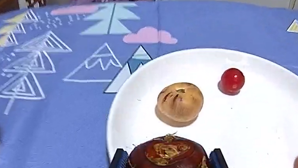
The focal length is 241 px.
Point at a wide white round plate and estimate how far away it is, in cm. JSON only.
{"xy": [269, 119], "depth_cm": 26.6}
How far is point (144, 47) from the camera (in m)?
0.365
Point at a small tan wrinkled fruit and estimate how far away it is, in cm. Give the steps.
Location: (180, 103)
Opposite edges: (157, 100), (202, 108)
Span in the image = √((202 - 157)² + (108 - 100)²) = 46 px
True span ≈ 4.5 cm
Distance = focal length · true span / span in the image = 241 · 4.5 / 46 = 23.6 cm
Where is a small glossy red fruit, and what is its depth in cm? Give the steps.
Location: (231, 81)
Opposite edges: (225, 94), (238, 69)
Span in the image = √((238 - 225)² + (94 - 69)²) = 28 px
True span ≈ 3.4 cm
Distance = focal length · true span / span in the image = 241 · 3.4 / 28 = 29.3 cm
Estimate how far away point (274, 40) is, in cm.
42.6
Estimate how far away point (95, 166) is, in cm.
21.3
